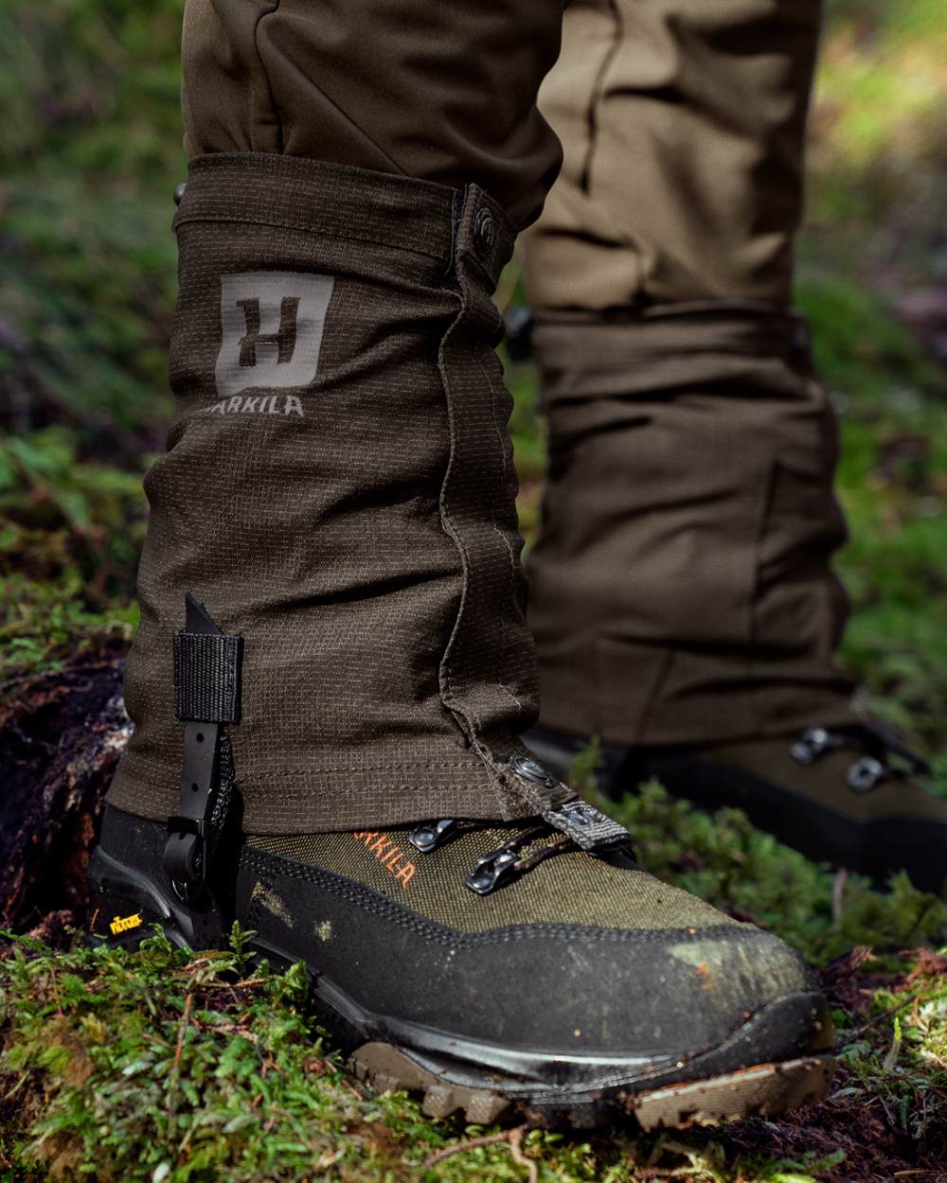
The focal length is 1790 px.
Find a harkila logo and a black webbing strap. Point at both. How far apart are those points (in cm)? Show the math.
Harkila logo: at (269, 341), depth ≈ 71.6 cm
Black webbing strap: at (200, 750), depth ≈ 71.1 cm
Offset in the image plane ≈ 16.5 cm
Depth offset = 71.6 − 71.1 = 0.5 cm
Total distance = √(offset in the image plane² + depth offset²) = √(16.5² + 0.5²) = 16.5 cm
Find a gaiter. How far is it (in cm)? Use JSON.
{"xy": [337, 500], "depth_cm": 70.8}
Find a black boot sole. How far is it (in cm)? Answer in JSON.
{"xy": [509, 1073], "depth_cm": 63.9}
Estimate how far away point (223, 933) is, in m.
0.71
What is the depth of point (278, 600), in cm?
70.9
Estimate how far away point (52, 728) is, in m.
0.85
